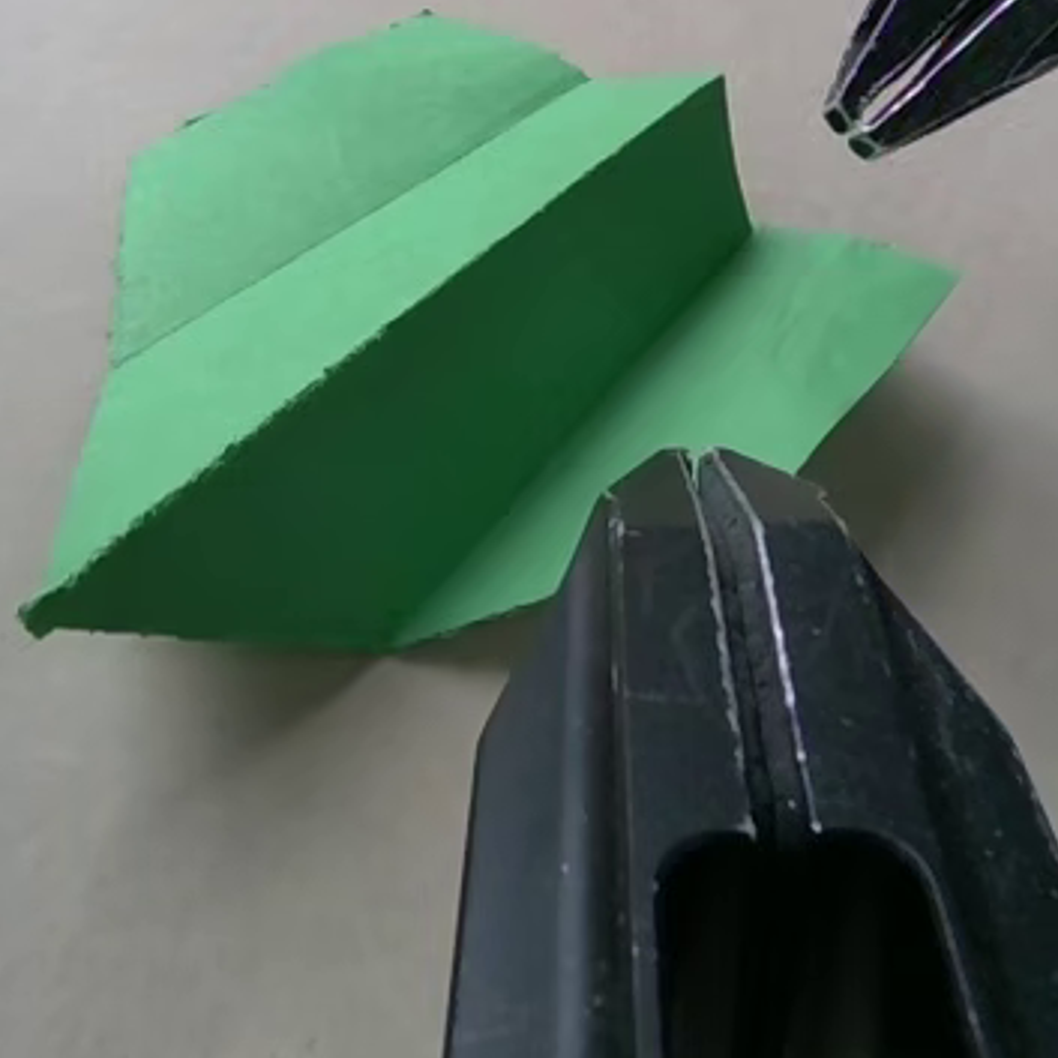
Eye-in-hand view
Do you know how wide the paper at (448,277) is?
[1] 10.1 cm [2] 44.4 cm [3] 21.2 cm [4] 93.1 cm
[1] 10.1 cm
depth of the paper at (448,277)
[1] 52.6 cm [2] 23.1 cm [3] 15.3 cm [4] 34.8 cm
[3] 15.3 cm
